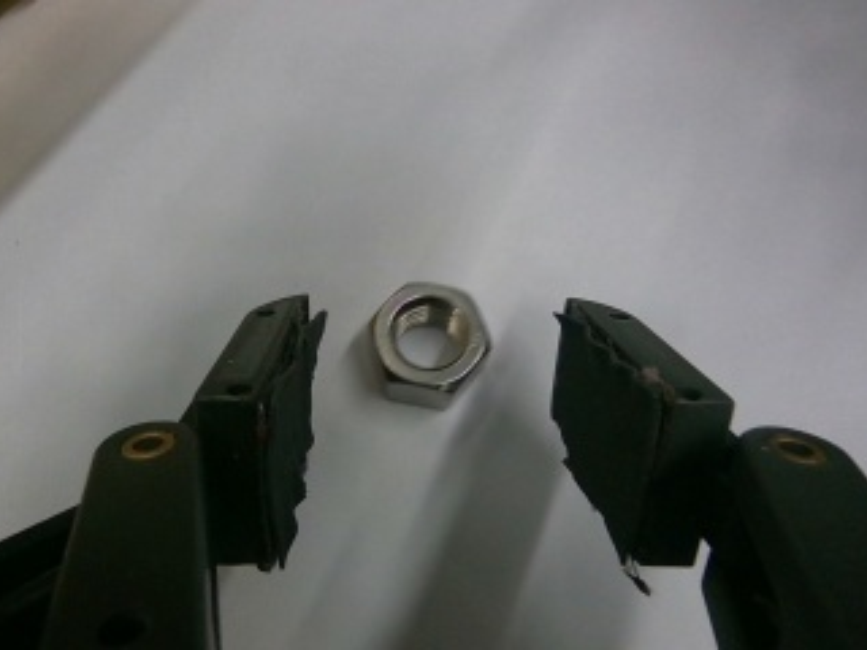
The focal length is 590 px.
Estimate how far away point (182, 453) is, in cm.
6.4
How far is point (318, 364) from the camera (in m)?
0.119
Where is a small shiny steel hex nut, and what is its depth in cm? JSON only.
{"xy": [424, 304], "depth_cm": 11.4}
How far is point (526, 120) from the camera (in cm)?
14.4
